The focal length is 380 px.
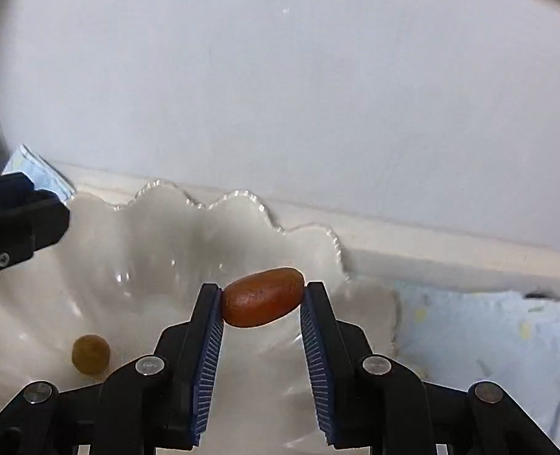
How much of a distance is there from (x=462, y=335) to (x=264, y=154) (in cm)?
20.6

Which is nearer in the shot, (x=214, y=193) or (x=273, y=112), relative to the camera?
(x=273, y=112)

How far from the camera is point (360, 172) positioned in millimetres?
259

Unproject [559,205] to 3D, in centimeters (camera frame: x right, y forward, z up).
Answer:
(22.9, 24.8, 1.2)

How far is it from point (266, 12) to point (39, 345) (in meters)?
0.26

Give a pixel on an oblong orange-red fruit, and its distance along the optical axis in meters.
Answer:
(264, 298), 0.115 meters

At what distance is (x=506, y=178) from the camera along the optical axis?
9.52 inches

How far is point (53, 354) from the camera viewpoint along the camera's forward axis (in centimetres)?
21.8

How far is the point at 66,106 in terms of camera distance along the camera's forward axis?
253 mm

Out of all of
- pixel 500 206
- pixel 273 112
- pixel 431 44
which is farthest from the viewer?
pixel 500 206

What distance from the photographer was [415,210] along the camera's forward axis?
0.27 metres

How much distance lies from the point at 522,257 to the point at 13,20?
0.46 m

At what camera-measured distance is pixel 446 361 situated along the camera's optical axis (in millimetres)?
251

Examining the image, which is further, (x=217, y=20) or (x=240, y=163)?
(x=240, y=163)

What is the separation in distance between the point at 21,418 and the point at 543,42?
11.15 inches

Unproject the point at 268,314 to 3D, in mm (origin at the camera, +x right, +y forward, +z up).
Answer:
(-3, 116, -27)

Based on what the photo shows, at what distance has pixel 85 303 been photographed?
24.7cm

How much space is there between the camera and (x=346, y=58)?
20.6 centimetres

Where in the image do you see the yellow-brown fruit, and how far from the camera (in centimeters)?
(89, 353), 20.8 centimeters
